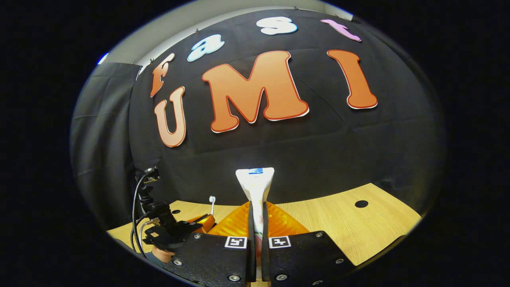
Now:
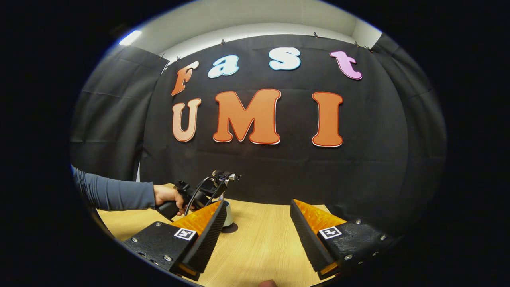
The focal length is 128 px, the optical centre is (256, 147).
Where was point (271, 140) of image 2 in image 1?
[297, 111]
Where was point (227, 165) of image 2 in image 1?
[243, 161]
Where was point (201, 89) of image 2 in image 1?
[182, 77]
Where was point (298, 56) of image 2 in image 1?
[290, 22]
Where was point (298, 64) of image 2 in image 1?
[295, 27]
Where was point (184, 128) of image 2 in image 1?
[172, 129]
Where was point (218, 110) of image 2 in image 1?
[209, 91]
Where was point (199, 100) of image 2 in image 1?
[182, 88]
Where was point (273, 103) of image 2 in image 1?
[284, 64]
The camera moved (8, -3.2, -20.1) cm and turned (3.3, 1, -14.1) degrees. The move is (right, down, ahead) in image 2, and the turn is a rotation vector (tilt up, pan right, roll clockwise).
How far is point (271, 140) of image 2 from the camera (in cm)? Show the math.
Match in image 1: (297, 111)
Lens distortion: too large to triangulate
Estimated depth ≈ 58.4 cm
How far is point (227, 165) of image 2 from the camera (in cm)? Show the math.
Match in image 1: (243, 161)
Lens distortion: small
Corrected for the turn = (243, 161) rotated by (-3.3, -1, 14.1) degrees = (237, 165)
Parallax in x = 237 - 227 = 10 px
Pixels from centre = 237 - 256 = -19 px
Depth = (focal length × move right - pixels from centre × move ahead) / parallax = (128 × 8 - (-19) × (-20.1)) / 10 = (1024 - 381.9) / 10 = 642.1 / 10 = 64.2 cm
